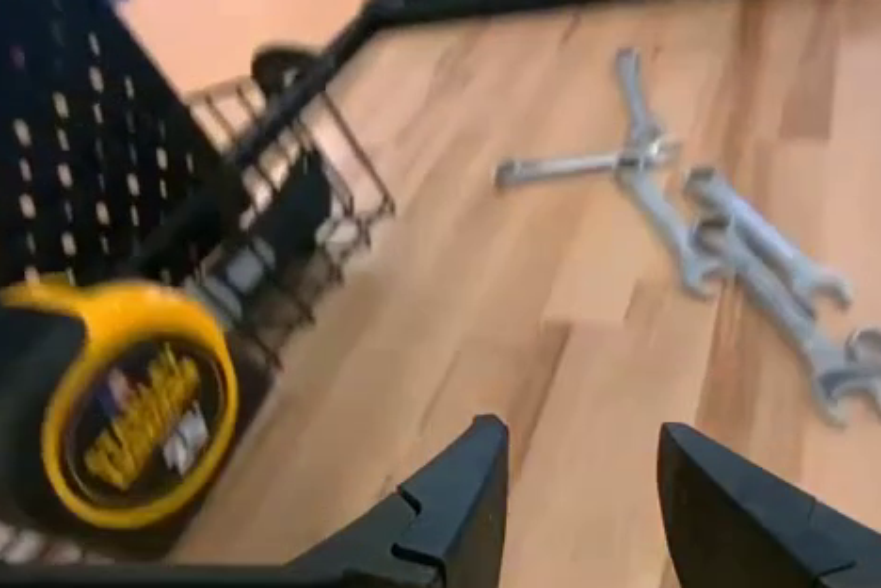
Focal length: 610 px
**What's the distance from the claw tips to the slim silver wrench @ (842, 377)? I need it in centimetres.**
around 18.7 centimeters

**How big is the sideways gap from the hand to the peg board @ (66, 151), and which way? I need it in centimetres.**
left by 25.7 centimeters

**Looking down the gripper's axis, how far ahead of the tips is the peg board? I need it in centimetres.**
around 24.0 centimeters

